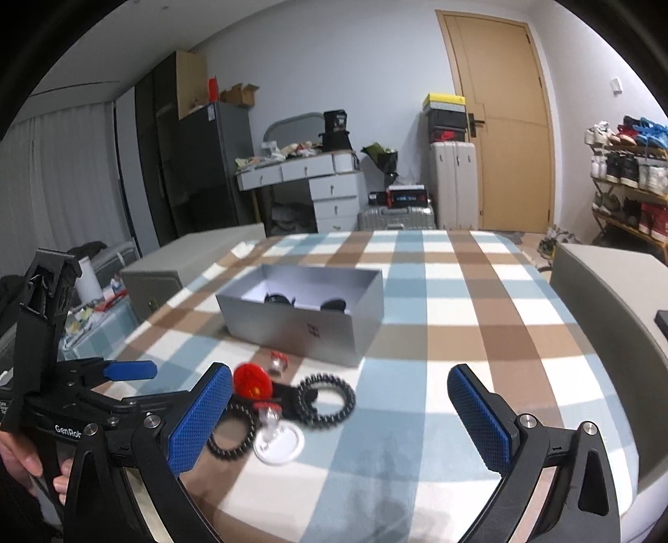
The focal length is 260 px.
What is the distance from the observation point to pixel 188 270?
512 mm

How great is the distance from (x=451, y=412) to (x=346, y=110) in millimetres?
2254

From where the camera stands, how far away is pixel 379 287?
285 mm

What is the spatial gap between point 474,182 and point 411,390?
1.631 meters

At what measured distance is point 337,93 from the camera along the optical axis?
1702 millimetres

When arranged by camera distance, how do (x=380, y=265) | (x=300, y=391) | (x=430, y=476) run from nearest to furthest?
(x=430, y=476) → (x=300, y=391) → (x=380, y=265)

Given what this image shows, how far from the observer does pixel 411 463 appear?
0.147 metres

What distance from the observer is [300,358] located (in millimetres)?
269

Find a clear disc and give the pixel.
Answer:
[279, 443]

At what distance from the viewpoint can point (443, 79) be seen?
1.441 m

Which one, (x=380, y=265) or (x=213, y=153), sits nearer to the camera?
(x=380, y=265)

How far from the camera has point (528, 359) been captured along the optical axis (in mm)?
208

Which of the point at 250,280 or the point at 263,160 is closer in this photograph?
the point at 250,280

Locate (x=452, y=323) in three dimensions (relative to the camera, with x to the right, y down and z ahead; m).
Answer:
(0.132, 0.039, 0.286)

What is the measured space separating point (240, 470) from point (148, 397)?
0.297 ft

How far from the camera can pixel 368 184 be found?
199.1cm

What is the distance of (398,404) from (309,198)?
7.144 ft

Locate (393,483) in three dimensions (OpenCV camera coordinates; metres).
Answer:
(0.035, 0.130, 0.136)
